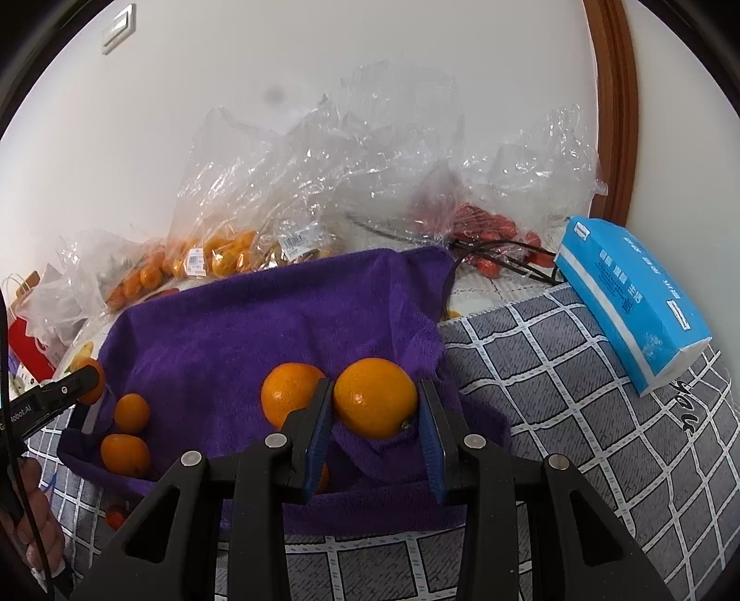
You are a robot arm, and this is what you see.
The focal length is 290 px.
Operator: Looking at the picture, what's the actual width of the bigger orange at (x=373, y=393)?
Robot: ~3.1 cm.
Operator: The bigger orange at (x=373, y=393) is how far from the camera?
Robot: ~10.3 cm.
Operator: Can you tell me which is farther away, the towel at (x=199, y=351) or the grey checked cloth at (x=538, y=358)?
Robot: The towel.
